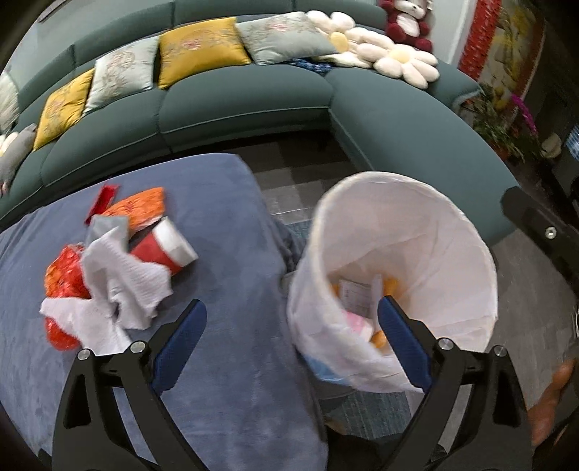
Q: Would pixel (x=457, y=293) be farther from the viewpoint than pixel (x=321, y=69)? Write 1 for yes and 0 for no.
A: 0
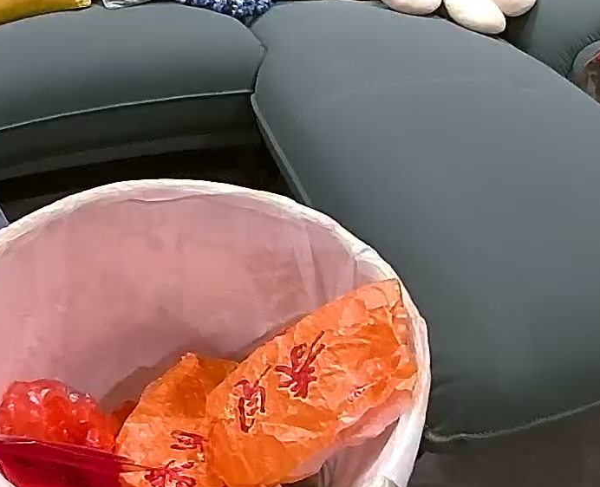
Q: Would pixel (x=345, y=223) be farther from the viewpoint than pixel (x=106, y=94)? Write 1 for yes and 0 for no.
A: 0
